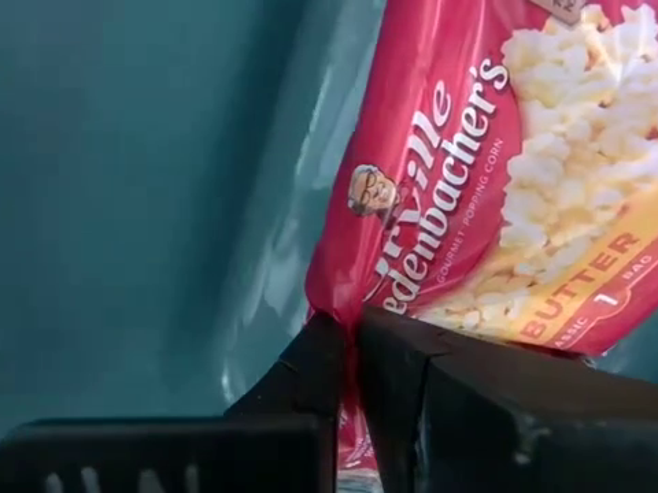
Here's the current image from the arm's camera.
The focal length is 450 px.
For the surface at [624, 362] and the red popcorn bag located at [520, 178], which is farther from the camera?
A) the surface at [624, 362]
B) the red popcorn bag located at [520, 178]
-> A)
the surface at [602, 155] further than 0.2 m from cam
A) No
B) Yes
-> A)
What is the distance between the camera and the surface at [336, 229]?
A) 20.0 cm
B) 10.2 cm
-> B)
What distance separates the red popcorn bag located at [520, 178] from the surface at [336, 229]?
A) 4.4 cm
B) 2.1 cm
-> A)
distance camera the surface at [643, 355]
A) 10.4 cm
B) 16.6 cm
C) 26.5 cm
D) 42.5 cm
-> B)
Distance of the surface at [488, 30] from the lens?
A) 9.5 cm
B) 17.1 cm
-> A)
